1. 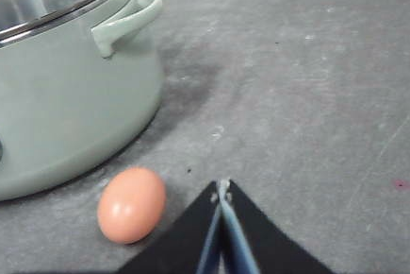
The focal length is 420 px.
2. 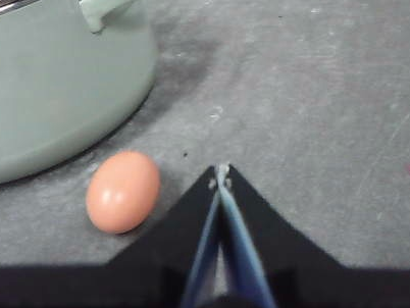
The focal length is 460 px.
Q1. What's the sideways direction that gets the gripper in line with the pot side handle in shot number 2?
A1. left

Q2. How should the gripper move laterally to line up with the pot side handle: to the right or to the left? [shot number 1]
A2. left

